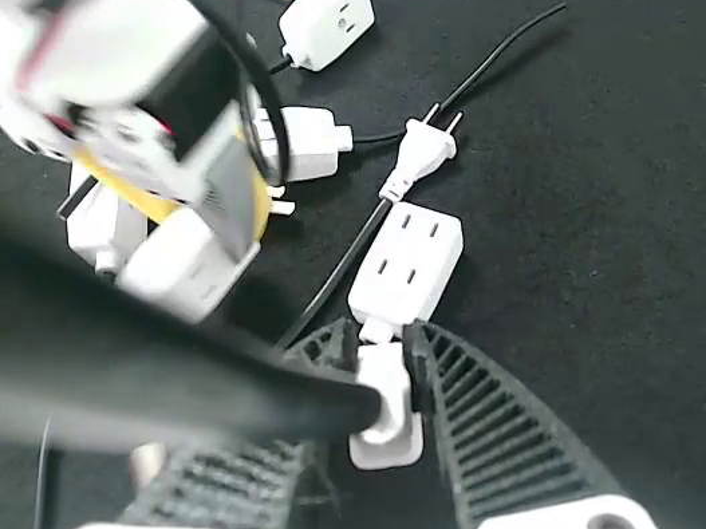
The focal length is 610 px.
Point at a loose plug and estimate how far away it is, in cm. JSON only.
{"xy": [422, 149], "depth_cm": 26.5}
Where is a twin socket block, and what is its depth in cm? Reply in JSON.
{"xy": [409, 260], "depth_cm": 22.8}
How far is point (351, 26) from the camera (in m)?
0.311
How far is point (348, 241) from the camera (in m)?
0.258
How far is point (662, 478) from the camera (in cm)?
20.0
